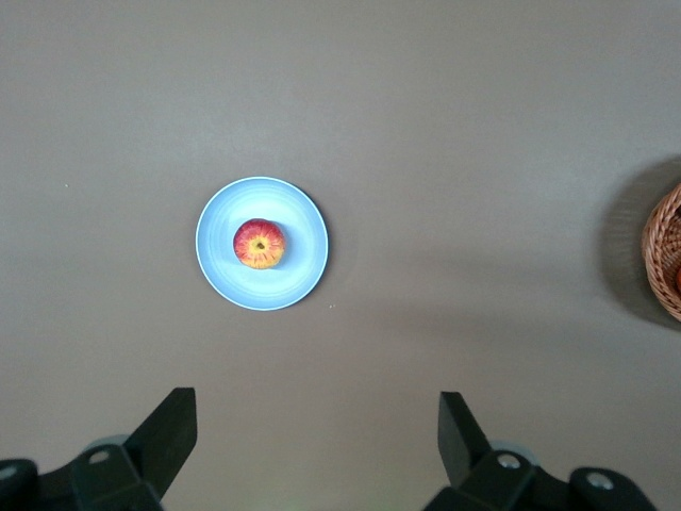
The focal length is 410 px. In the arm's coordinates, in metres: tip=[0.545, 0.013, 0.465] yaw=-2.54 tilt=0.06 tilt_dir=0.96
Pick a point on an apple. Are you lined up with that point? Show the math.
Apple: at (259, 238)
Where the gripper would land: (355, 266)
Error right in the picture ~ -0.126 m
Error up in the picture ~ 0.049 m
Picture right, in the arm's axes = (cos(yaw), sin(yaw)) = (cos(-2.54), sin(-2.54)) = (-0.824, -0.566)
Picture up, in the arm's axes = (-sin(yaw), cos(yaw)) = (0.566, -0.824)
Move = error right * picture right + error up * picture up = -0.126 * (-0.824, -0.566) + 0.049 * (0.566, -0.824) = (0.132, 0.031) m
New position = tip + move = (0.545, 0.013) + (0.132, 0.031) = (0.677, 0.044) m
Distance to move = sqrt(0.132**2 + 0.031**2) = 0.136 m
Lined up (within 0.02 m)? 0.136 >= 0.02, so no
